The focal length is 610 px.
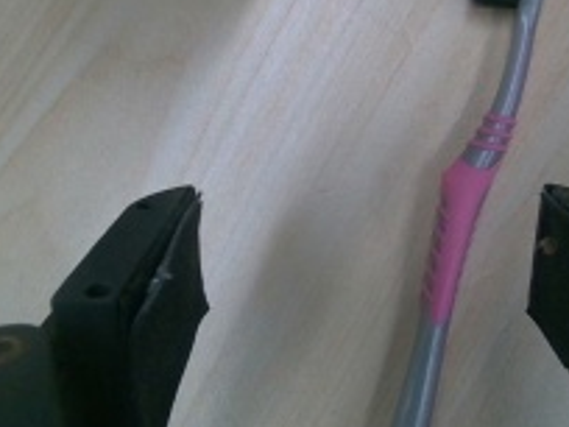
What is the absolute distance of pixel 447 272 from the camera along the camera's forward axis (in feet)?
0.462

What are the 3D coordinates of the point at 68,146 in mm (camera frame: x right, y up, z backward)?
(-55, 17, -157)

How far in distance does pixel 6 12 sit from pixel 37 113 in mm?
28

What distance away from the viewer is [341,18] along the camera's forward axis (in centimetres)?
15.2

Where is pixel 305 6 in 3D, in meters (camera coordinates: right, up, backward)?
(0.006, 0.053, -0.153)

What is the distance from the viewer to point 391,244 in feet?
0.494

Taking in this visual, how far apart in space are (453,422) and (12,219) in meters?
0.122

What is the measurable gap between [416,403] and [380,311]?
23 mm

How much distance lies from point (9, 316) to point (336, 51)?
0.107 metres

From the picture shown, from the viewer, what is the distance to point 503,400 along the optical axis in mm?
148

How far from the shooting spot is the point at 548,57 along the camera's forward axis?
14.8 cm

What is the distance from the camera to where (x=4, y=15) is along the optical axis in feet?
0.522

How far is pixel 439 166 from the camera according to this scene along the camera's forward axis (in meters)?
0.150

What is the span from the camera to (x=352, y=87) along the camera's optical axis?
152 mm

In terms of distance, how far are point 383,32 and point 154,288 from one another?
10.0 centimetres

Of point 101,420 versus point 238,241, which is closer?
point 101,420

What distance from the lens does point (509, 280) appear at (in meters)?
0.148

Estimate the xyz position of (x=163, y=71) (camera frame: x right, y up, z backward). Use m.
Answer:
(-0.031, 0.037, -0.156)

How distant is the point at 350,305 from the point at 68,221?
0.245 ft

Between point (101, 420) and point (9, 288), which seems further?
point (9, 288)

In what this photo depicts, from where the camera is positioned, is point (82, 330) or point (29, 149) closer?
point (82, 330)
